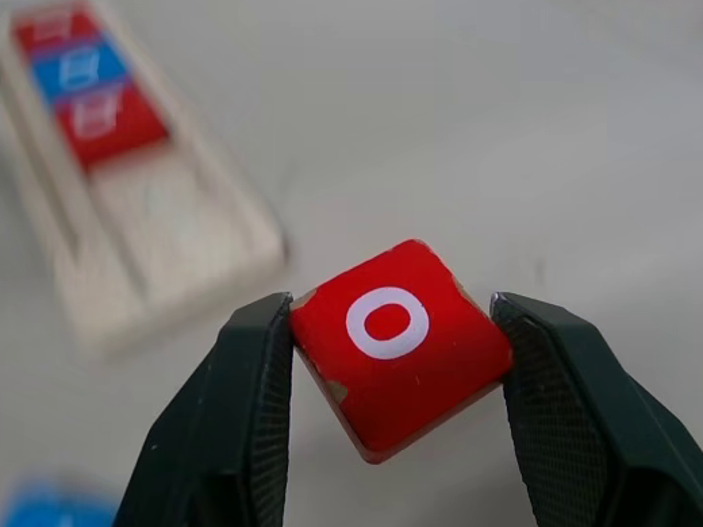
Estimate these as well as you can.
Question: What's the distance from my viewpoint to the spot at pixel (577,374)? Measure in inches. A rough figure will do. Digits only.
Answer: 3

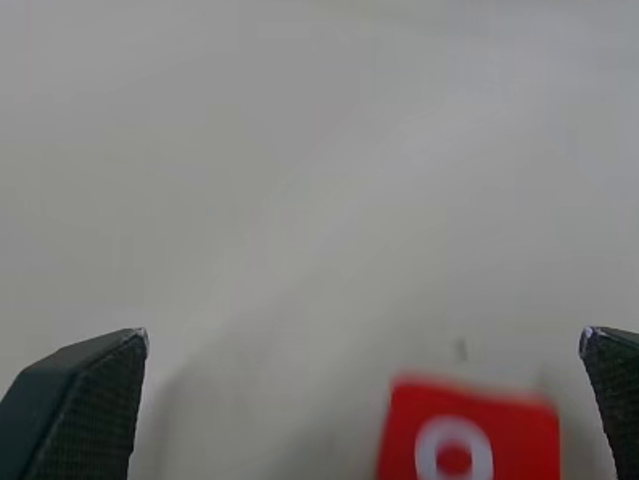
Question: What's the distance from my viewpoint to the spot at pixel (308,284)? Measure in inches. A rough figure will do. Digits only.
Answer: 5

